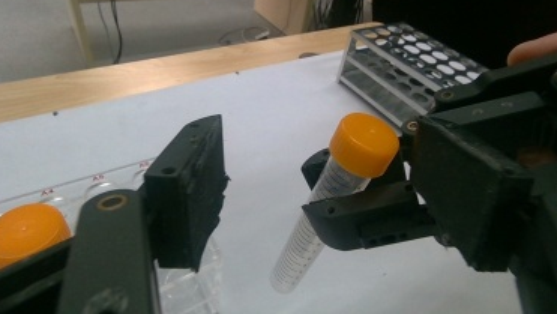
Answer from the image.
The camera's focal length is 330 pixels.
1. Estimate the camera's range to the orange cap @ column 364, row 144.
10.1 centimetres
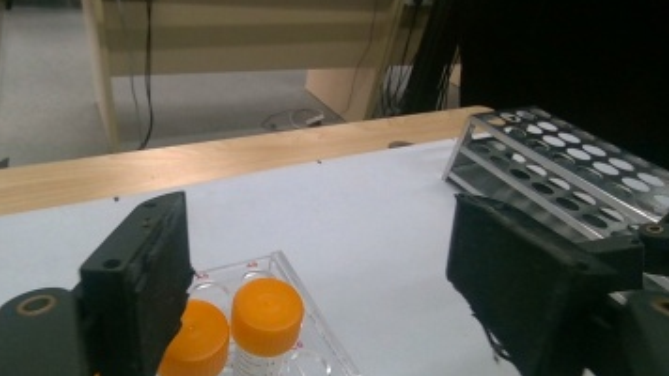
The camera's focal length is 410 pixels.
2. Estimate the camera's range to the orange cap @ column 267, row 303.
11.7 centimetres
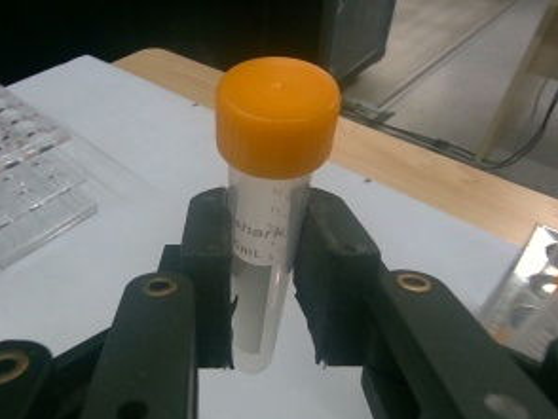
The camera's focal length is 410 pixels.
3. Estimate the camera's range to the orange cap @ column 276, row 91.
6.1 centimetres
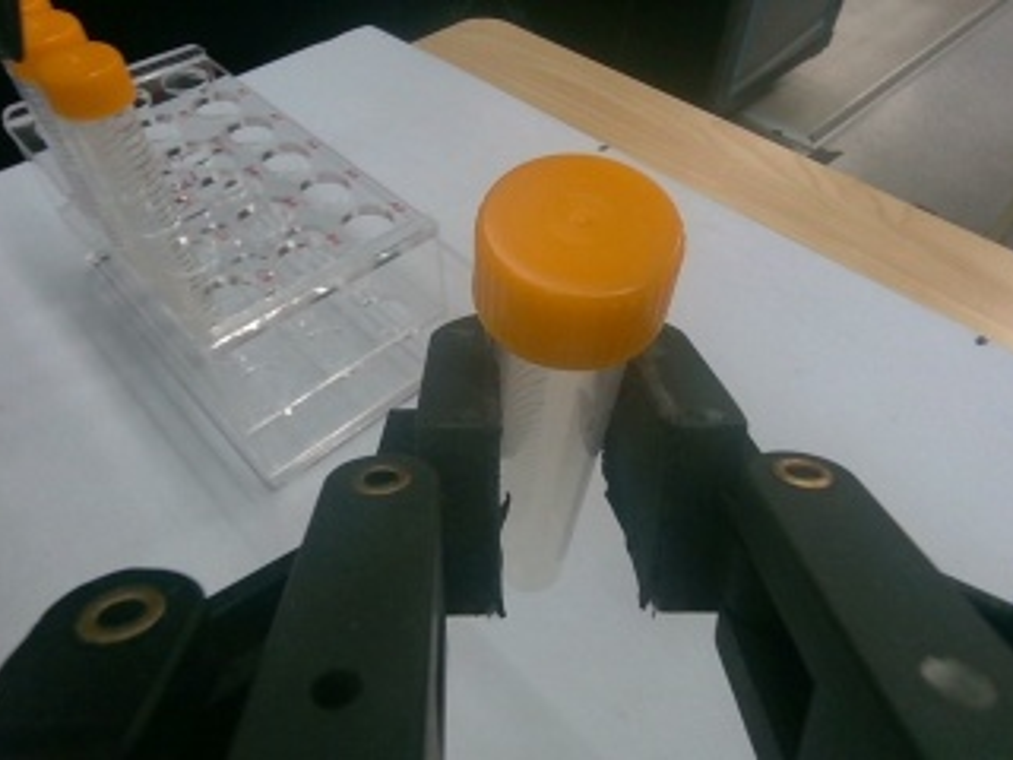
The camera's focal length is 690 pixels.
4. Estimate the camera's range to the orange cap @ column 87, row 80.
16.9 centimetres
